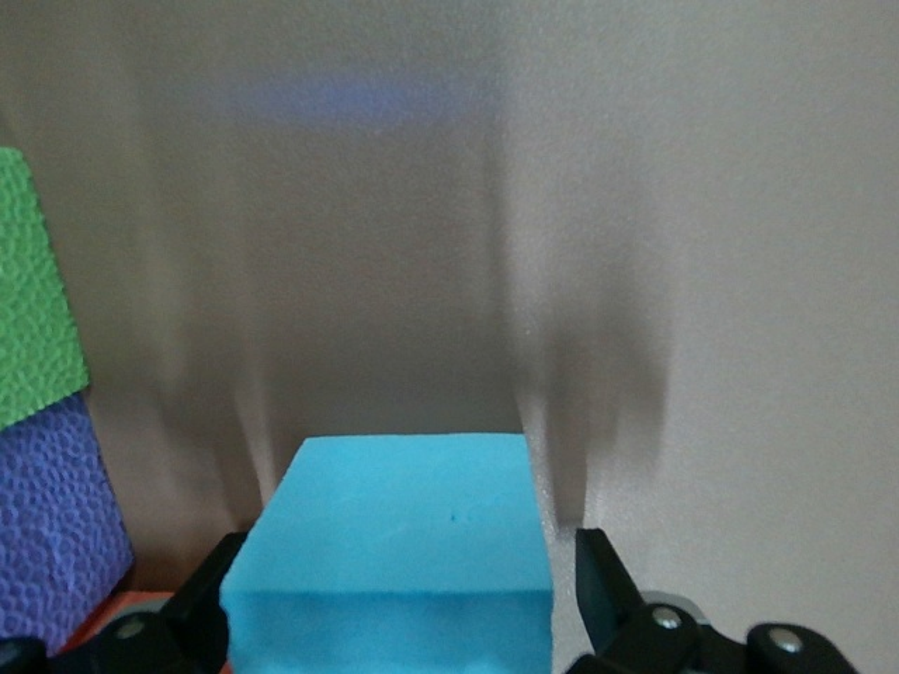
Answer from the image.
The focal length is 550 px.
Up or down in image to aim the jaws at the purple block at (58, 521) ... up
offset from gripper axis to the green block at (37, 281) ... 92 millimeters to the left, 77 millimeters up
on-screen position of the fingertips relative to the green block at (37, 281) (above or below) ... below
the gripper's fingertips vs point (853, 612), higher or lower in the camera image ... higher
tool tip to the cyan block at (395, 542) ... 56 millimeters
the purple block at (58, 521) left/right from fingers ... 90 millimeters to the left
